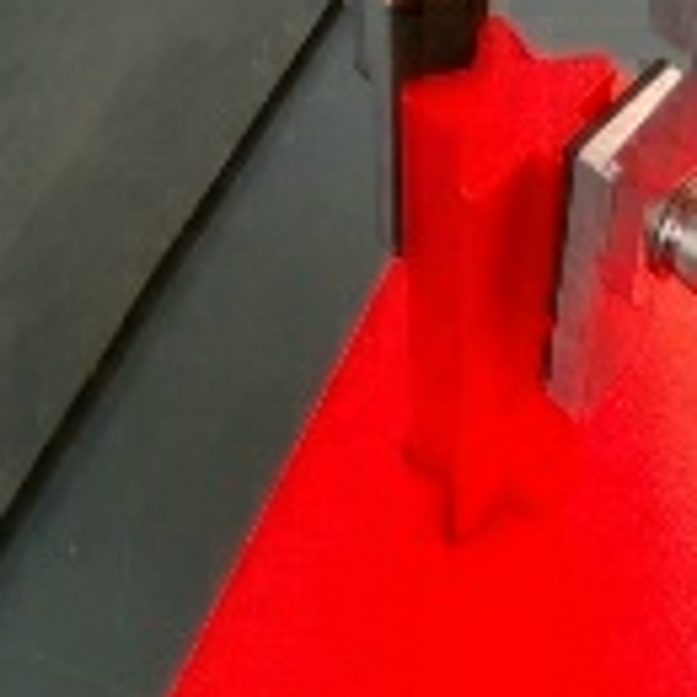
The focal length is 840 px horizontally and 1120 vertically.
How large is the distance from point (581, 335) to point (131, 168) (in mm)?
210

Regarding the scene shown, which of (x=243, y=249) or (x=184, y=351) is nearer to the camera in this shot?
(x=184, y=351)

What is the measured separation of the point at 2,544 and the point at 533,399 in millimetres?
172

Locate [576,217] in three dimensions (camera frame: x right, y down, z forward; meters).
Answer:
(0.033, -0.014, 0.120)

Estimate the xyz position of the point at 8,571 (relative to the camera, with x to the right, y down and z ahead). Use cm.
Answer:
(-9.6, 4.8, 24.7)

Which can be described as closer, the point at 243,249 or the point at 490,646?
the point at 490,646

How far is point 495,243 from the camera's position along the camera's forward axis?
128mm

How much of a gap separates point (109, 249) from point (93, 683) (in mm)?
110

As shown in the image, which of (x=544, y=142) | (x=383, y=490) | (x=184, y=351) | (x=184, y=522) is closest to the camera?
(x=544, y=142)

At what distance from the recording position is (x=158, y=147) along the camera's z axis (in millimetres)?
307

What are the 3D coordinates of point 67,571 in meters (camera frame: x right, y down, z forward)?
(-0.079, 0.048, 0.244)

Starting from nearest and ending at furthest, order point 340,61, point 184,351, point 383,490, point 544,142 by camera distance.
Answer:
point 544,142 → point 383,490 → point 184,351 → point 340,61

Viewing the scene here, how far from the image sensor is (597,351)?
0.409 feet

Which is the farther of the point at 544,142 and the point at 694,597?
the point at 694,597

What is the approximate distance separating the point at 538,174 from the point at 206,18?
23.3cm

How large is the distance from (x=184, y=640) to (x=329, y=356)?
0.081m

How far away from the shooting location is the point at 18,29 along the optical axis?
0.287 meters

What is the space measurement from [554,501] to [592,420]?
1.9 cm

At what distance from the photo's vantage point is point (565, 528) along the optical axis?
0.167m

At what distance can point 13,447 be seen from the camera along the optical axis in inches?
9.98

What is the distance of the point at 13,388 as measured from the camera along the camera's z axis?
25.8 cm

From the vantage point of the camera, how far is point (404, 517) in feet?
0.575

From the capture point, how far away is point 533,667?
0.153 meters
